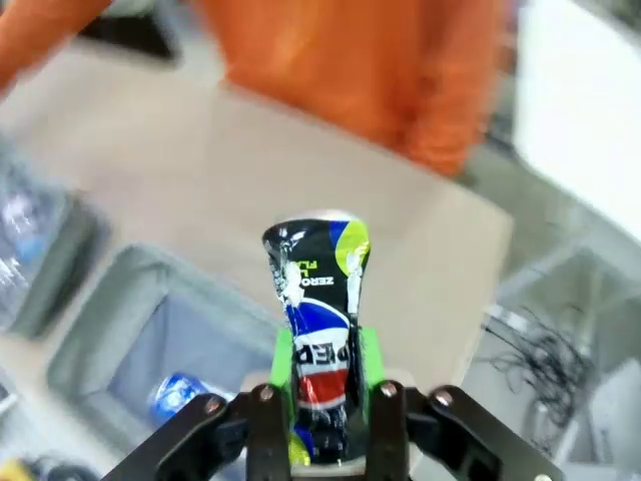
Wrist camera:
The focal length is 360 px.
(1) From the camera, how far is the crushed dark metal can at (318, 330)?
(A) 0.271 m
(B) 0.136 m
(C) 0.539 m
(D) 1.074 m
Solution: B
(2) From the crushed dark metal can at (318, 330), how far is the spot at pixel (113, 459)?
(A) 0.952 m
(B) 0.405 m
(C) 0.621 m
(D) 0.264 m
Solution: B
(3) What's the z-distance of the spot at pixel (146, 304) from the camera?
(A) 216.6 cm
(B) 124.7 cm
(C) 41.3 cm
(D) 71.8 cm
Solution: C
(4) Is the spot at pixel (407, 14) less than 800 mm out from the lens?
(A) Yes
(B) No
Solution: A
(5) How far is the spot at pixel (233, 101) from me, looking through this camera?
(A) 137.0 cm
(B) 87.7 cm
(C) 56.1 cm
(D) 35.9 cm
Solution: C
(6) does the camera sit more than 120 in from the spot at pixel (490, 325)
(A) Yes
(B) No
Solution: B
